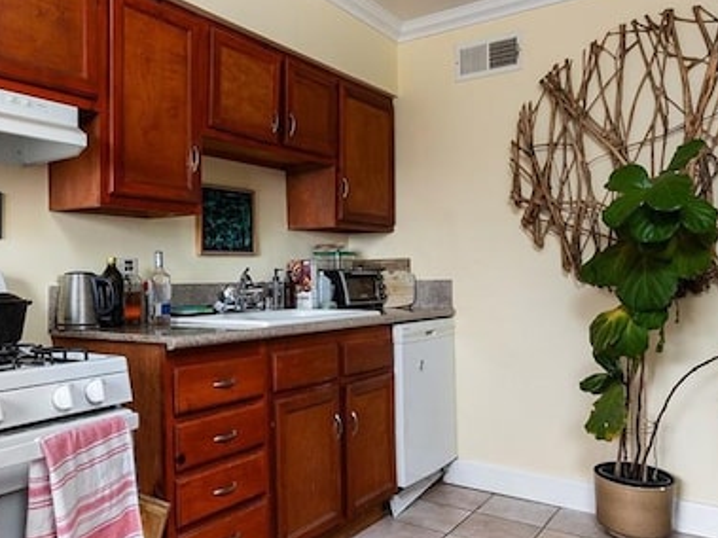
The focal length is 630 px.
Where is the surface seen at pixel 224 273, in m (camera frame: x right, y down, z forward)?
(-0.64, 0.02, 2.90)

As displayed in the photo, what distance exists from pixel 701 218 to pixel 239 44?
183 cm

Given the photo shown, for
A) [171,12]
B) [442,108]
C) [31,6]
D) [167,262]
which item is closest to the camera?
[31,6]

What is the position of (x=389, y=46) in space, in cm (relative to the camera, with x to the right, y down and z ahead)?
(16, -127, 361)

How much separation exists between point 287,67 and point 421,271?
1.41 m

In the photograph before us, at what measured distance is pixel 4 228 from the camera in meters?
1.91

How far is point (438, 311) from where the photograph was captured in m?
3.41

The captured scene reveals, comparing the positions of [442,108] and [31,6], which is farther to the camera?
[442,108]

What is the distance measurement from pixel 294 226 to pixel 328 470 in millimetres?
1329

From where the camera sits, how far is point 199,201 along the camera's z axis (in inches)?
90.8

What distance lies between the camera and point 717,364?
2975 millimetres

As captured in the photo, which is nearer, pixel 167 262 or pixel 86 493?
pixel 86 493

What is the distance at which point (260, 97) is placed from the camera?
264cm

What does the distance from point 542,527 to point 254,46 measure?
2467 millimetres

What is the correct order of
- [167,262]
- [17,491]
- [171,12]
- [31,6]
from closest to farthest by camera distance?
[17,491] < [31,6] < [171,12] < [167,262]

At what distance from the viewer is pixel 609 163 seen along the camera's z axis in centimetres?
316

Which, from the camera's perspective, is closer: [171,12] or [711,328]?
[171,12]

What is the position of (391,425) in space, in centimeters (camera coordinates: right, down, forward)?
(14, 72, 295)

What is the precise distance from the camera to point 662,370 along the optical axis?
3.07 metres

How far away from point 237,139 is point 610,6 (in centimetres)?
194

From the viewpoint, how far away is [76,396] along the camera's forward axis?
1.45 meters

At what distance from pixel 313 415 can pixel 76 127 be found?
1.36 m

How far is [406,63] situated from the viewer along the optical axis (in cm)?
370
